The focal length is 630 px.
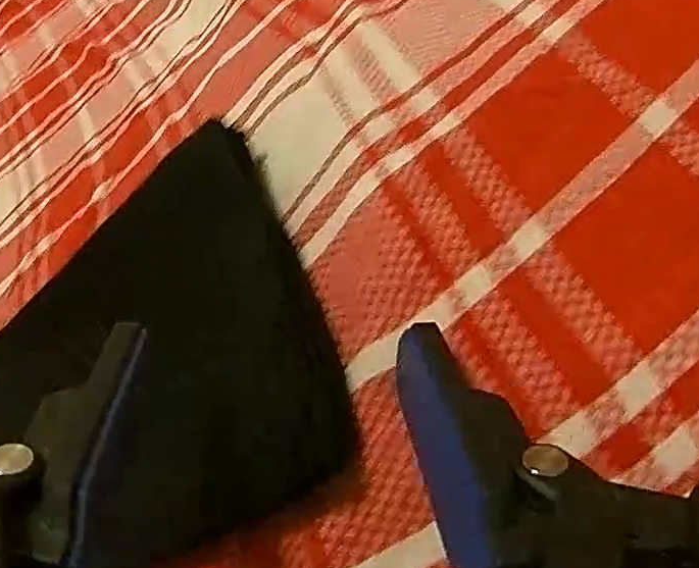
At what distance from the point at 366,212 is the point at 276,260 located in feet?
0.09

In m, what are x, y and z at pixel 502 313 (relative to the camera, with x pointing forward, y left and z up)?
(0.130, -0.032, -0.007)

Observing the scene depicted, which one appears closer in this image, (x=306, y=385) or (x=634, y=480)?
(x=634, y=480)

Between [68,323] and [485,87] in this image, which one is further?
[68,323]

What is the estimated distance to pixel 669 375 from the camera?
10.8cm

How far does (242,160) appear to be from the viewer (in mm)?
193

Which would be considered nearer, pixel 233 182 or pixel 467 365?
pixel 467 365

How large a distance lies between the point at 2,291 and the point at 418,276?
22.7cm

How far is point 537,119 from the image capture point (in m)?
0.15

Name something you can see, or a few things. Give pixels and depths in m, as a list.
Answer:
- plaid [621, 124]: 0.132 m

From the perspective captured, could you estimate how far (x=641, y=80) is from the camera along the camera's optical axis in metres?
0.13

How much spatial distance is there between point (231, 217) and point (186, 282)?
23 mm

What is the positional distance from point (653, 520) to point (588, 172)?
0.264ft

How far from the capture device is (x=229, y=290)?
6.61 inches

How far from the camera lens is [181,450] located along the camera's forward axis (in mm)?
149

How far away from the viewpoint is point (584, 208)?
5.12 inches

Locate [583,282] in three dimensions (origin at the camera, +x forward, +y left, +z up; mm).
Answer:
(124, -48, -1)

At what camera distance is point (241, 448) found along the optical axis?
0.474 ft
